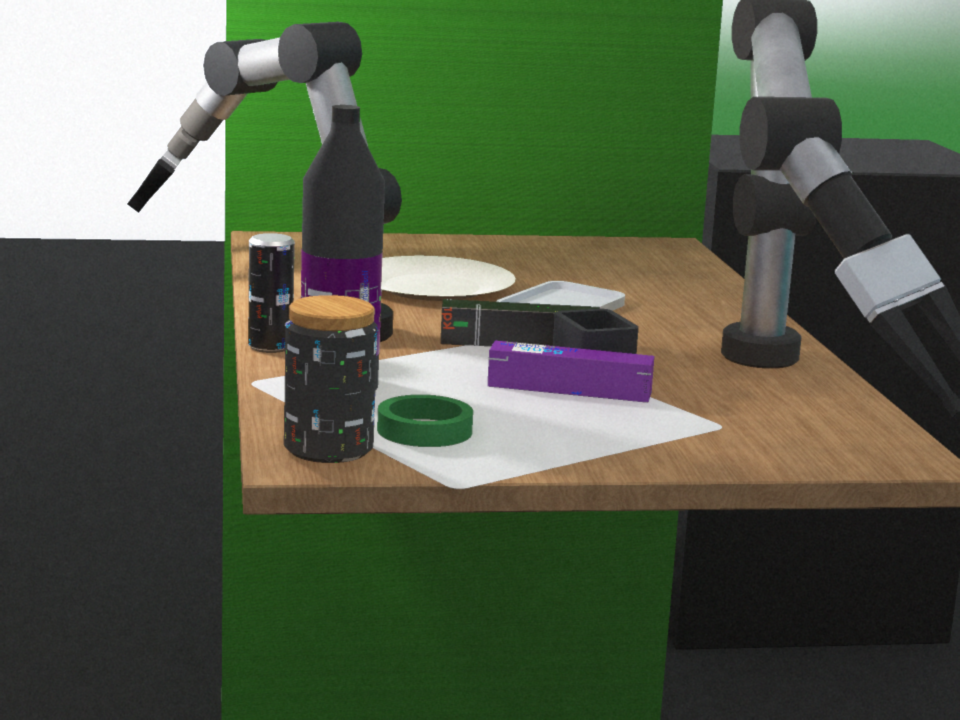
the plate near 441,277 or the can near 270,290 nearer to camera The closer one is the can.
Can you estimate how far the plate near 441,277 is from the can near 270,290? Straight line: 0.45 metres.
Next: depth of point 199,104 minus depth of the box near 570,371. Approximately 0.34 metres.
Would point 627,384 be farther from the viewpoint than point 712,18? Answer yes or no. No.
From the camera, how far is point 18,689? The camera is 3.00 metres from point 18,689.
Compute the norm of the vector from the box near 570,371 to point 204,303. Approximately 3.75 metres.
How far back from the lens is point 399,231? About 2.68 metres.
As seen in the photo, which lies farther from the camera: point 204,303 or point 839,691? Point 204,303 sits farther back.
